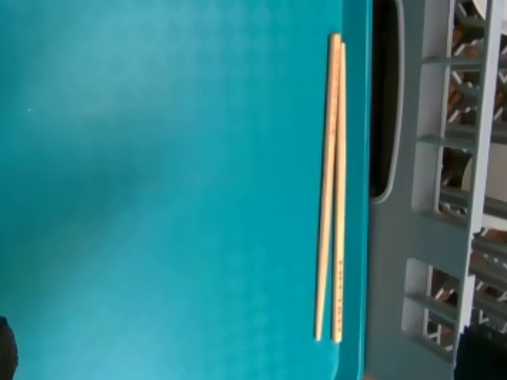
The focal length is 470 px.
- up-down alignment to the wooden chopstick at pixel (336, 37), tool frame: 1.6cm up
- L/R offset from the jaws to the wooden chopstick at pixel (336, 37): 7.2cm right
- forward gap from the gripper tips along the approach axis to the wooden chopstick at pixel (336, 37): 27.5cm
